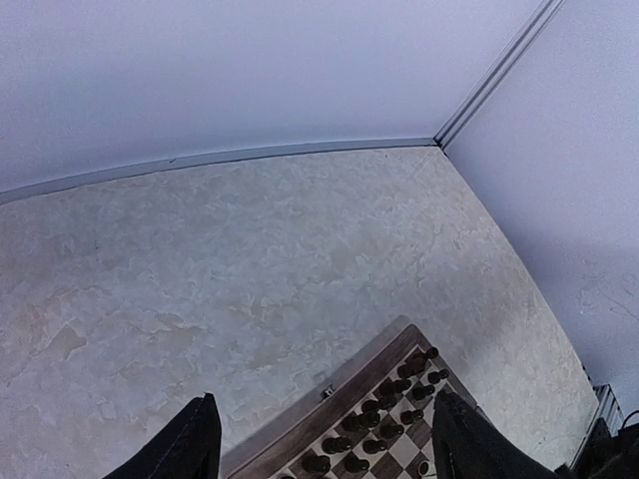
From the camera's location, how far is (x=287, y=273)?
42.5 centimetres

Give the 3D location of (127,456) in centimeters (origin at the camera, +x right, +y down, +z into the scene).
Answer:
(-17.4, 19.5, 24.3)

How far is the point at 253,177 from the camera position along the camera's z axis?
49.0 centimetres

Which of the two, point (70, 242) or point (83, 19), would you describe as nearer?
point (83, 19)

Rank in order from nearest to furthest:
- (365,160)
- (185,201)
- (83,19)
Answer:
(83,19)
(185,201)
(365,160)

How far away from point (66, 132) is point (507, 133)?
0.823m

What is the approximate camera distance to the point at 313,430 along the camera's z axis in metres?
0.306

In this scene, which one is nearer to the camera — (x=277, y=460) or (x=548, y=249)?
(x=277, y=460)

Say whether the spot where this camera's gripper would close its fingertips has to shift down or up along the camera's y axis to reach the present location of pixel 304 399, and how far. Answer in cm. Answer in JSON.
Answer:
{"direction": "down", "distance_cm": 11.7}

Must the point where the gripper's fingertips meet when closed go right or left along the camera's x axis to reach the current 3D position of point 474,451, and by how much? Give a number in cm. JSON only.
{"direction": "right", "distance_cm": 3.3}

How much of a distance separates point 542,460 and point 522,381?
143 millimetres

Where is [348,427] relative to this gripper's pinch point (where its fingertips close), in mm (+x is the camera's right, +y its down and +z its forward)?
(27, 135, 221)

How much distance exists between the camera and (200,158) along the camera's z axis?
48.0cm

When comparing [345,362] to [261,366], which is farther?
[345,362]

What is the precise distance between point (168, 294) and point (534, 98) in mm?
776

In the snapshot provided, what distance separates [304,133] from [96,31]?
37.5cm

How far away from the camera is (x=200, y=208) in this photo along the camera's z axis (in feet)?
1.399

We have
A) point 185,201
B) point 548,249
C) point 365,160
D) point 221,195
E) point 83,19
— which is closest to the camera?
point 83,19

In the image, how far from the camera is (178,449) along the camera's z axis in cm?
6.6

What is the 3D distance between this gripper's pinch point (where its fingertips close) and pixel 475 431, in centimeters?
4.4

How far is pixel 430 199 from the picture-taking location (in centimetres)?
64.2

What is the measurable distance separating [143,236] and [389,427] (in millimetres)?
347

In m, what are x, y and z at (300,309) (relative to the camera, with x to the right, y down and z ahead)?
(-0.024, 0.081, 0.405)

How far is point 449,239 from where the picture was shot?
596mm

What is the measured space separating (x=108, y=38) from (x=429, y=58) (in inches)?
19.88

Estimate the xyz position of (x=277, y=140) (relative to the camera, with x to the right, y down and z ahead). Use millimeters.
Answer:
(-71, -162, 555)

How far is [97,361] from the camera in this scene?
279 mm
